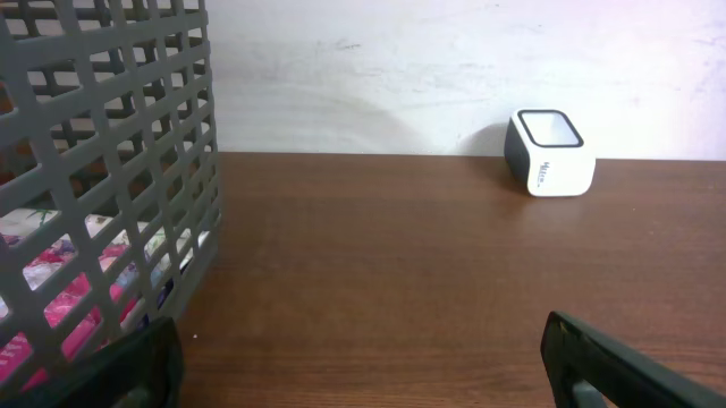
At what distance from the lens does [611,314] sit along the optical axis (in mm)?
329

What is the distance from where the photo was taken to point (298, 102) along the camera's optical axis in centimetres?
59.5

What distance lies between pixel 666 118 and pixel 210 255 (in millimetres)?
711

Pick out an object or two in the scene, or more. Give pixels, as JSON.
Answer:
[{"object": "basket wall", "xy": [102, 170]}]

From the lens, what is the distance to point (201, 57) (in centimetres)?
29.3

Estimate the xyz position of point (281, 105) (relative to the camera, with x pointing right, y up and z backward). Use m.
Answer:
(-0.135, 0.162, -0.600)

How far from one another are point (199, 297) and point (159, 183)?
131 millimetres

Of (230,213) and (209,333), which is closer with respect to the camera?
(209,333)

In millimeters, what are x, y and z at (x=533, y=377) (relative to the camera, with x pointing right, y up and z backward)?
(127, -130, -274)

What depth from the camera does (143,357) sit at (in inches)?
3.21

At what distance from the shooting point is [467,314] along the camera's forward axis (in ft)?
1.071

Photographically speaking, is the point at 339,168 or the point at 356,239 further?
the point at 339,168

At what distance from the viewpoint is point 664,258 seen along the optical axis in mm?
398

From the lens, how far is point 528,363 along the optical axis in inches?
11.19

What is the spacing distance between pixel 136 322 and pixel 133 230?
66 mm

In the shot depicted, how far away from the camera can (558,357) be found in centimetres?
8.6

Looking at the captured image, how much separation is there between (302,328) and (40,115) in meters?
0.228

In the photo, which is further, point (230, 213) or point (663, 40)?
point (663, 40)
